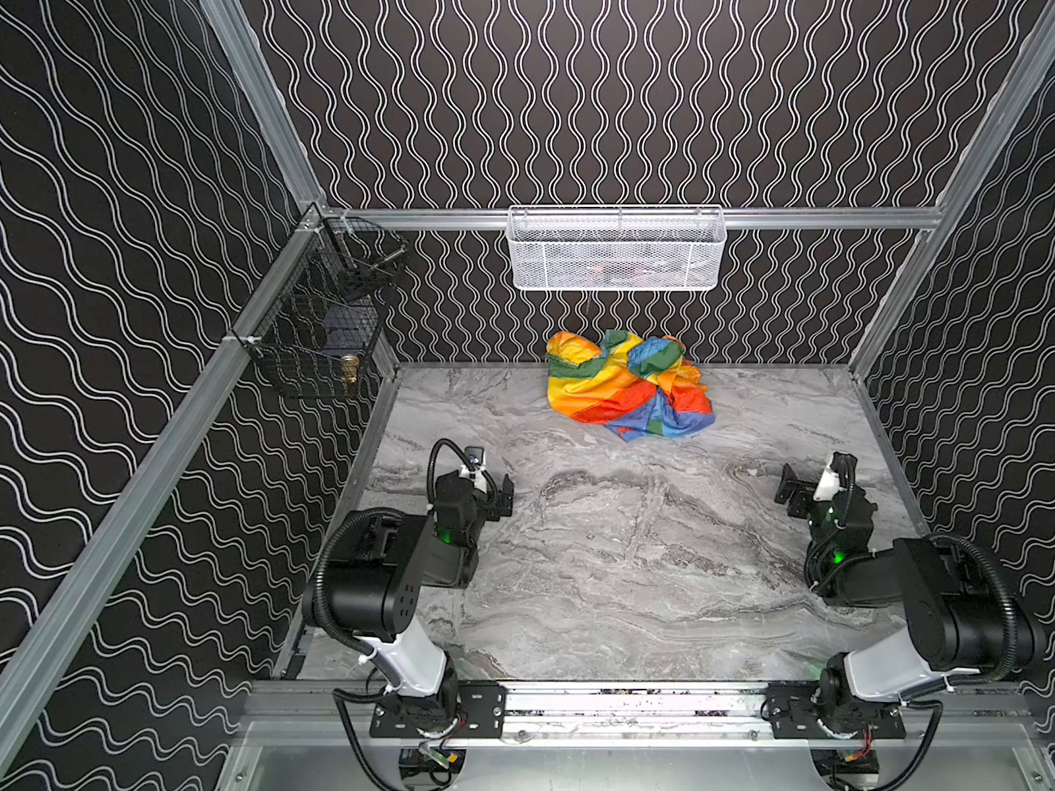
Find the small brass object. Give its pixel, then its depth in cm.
(350, 362), 82.9 cm
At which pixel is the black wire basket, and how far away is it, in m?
(312, 338), 0.941 m
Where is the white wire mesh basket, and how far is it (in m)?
(613, 250), 0.616 m
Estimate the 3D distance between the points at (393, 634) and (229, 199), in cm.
68.8
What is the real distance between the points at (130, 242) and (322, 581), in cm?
46.4
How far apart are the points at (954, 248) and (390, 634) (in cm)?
113.2
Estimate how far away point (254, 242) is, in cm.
78.5
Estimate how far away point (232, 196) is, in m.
0.73
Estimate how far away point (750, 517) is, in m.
0.97
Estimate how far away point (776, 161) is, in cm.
89.1
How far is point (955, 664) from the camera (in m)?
0.45
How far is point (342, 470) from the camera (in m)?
1.05
